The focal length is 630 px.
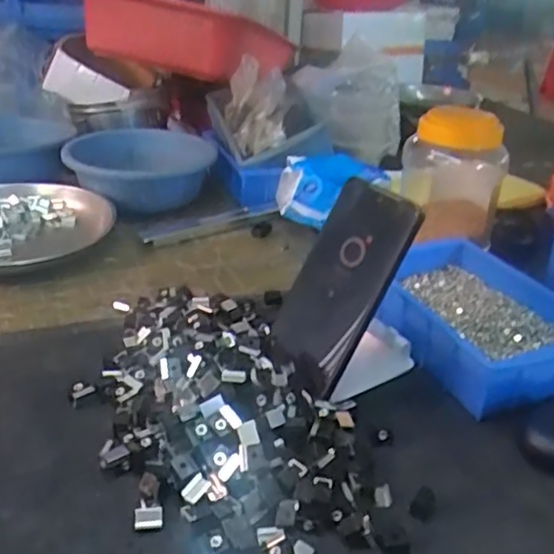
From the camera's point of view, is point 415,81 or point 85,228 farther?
point 415,81

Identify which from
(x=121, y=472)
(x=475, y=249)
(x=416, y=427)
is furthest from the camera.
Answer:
(x=475, y=249)

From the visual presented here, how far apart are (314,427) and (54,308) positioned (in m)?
0.31

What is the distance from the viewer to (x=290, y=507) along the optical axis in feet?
1.30

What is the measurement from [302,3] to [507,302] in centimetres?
116.2

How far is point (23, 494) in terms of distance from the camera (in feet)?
1.33

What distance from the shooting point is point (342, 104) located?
40.64 inches

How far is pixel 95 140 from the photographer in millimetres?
935

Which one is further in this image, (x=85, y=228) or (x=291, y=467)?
(x=85, y=228)

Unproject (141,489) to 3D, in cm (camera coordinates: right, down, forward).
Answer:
(-8.6, 13.4, 40.6)

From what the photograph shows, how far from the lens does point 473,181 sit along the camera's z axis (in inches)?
29.88

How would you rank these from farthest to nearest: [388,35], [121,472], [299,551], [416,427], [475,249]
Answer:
[388,35]
[475,249]
[416,427]
[121,472]
[299,551]

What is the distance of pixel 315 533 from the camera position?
0.39 metres

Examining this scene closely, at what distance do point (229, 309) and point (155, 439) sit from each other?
198 mm

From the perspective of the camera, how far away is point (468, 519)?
415mm

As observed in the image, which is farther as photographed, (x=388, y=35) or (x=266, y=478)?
(x=388, y=35)

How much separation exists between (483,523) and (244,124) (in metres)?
0.60

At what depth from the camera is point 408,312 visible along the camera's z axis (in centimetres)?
56.1

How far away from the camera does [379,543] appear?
38.7 cm

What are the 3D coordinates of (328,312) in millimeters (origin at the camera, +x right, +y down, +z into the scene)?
(40, 27, 493)

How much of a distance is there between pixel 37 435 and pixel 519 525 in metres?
0.33

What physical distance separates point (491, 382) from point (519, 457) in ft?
0.18

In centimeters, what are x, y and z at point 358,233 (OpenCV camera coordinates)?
(6.3, -3.4, 48.6)
